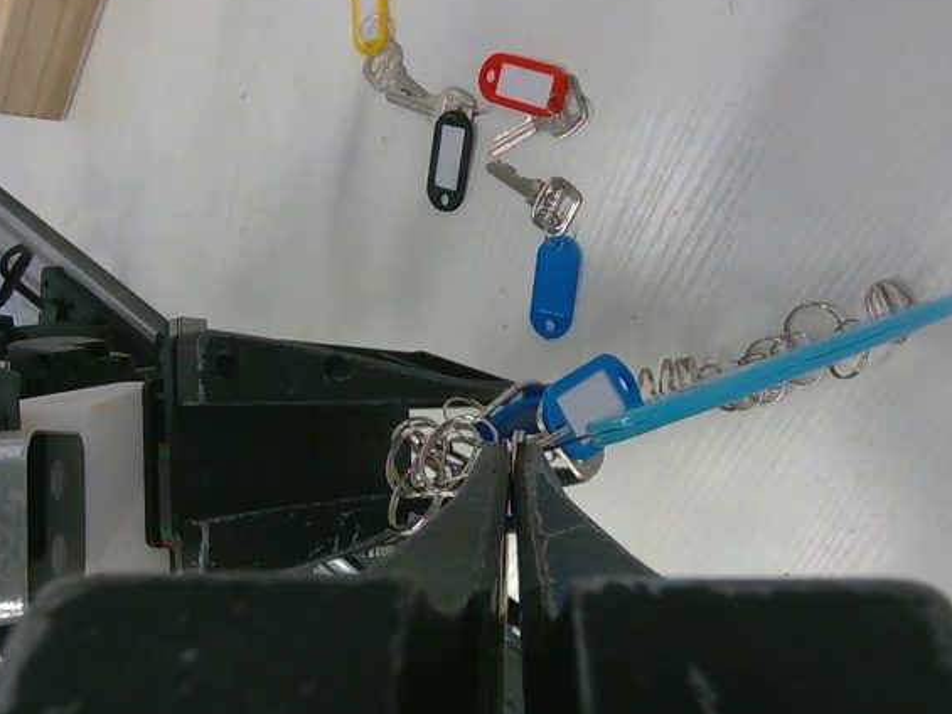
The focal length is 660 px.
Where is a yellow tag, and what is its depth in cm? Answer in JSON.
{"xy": [371, 15], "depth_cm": 33.3}
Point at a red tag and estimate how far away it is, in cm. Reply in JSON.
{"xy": [516, 83], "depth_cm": 29.8}
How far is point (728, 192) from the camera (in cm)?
26.2
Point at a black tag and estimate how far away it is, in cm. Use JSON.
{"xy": [452, 138], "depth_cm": 32.0}
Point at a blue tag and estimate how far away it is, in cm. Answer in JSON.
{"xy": [558, 270], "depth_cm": 30.4}
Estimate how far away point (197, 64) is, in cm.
40.8
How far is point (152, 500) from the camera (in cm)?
18.6
